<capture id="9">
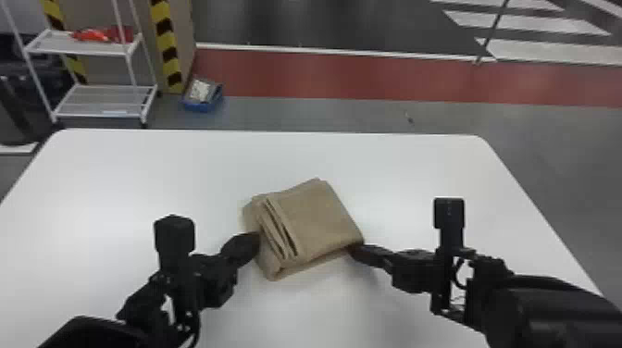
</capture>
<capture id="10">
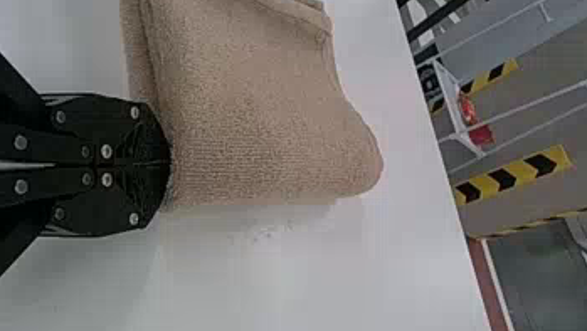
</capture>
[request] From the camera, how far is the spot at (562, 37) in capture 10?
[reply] 75.5 in or so.
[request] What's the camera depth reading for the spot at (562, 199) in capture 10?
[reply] I'd estimate 82.7 in.
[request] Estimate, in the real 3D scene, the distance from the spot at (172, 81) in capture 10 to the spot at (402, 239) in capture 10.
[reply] It's about 10.3 in.
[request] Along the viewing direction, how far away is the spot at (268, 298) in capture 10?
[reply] Close to 9.0 in.
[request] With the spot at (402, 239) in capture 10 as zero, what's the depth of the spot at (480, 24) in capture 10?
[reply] 78.6 in farther.
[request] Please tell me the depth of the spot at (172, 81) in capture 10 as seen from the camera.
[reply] Somewhere near 8.4 in.
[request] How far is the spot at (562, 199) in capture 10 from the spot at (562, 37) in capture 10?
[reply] Around 35.6 in.
